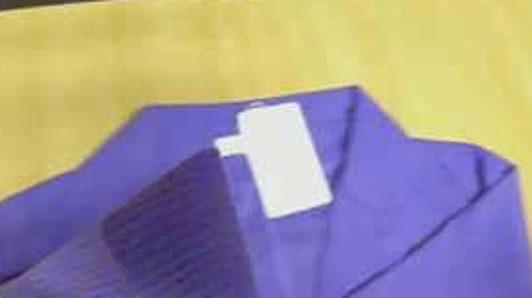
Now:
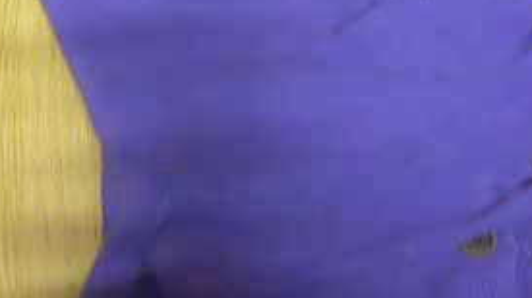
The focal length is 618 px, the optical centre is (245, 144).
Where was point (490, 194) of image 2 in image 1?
out of view
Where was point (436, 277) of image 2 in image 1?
out of view
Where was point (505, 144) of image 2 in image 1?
out of view
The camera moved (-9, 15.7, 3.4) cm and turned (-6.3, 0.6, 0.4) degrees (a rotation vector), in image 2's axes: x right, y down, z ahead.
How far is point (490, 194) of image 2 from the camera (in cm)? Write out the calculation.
In image 1: out of view, so can't triangulate
Depth by eye ≈ 33.0 cm
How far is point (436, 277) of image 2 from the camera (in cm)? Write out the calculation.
In image 1: out of view, so can't triangulate
Depth by eye ≈ 31.0 cm
